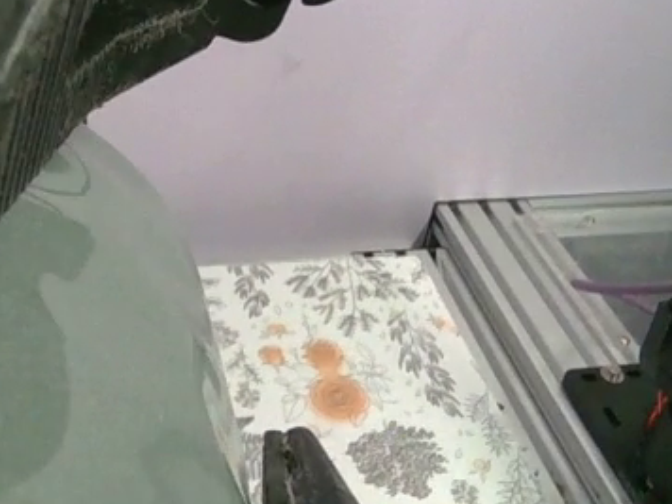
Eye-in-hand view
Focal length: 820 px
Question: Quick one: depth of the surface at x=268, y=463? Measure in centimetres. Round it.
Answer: 8

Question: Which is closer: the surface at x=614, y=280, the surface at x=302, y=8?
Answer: surface at x=302, y=8

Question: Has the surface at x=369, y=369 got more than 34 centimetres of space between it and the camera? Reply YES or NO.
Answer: YES

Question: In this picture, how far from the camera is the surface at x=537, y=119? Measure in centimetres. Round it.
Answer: 75

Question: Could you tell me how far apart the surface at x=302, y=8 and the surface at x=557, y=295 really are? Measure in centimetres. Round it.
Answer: 31

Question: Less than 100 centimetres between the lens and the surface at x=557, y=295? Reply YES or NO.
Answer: YES

